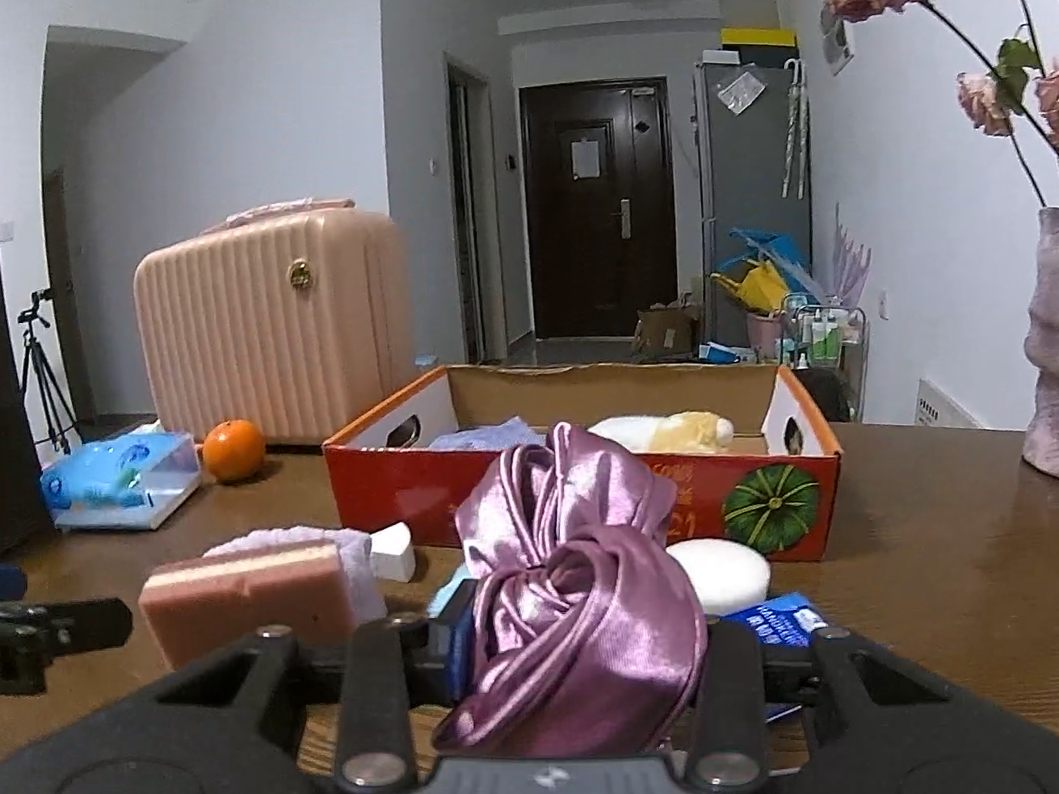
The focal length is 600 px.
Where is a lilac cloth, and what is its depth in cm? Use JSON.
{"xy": [590, 624], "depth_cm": 9.5}
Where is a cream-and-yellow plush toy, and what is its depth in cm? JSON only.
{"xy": [689, 431], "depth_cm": 41.5}
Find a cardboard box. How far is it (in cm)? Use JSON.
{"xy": [783, 460], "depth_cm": 32.4}
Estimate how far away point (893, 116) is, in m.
1.32
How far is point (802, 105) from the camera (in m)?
2.43
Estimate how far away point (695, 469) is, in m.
0.34
